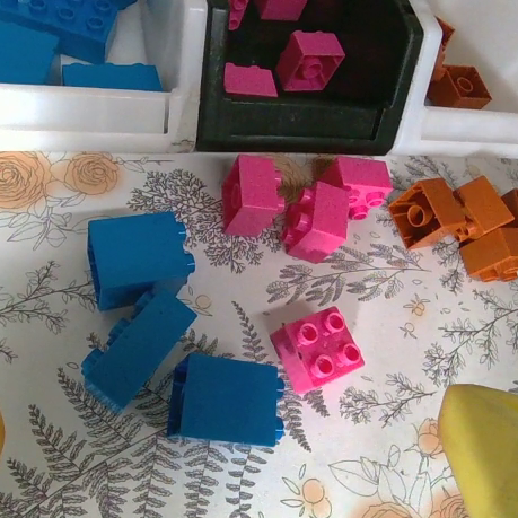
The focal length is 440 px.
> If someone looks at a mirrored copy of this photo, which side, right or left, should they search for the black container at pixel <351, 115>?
Left.
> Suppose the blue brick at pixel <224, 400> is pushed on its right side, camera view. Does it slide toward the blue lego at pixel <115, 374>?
Yes.
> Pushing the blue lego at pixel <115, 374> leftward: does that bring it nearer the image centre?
No.
